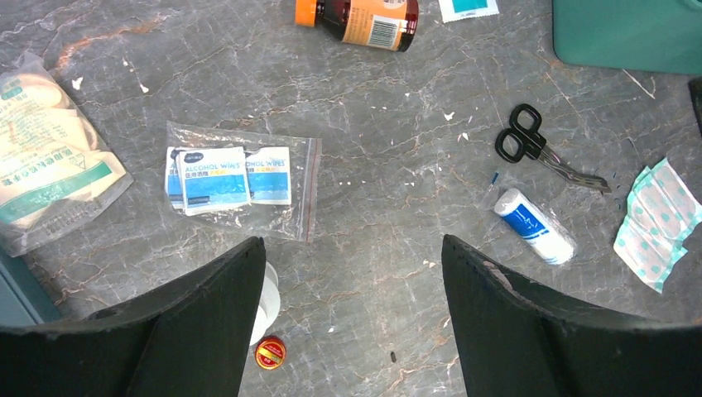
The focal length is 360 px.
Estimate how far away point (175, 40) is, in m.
0.293
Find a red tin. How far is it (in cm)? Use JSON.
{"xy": [269, 351], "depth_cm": 30.0}
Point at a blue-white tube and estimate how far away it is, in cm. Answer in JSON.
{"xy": [533, 225], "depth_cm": 33.0}
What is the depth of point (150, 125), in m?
0.289
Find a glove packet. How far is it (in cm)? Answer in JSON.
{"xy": [45, 157], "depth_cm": 26.0}
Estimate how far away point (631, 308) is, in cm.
39.1
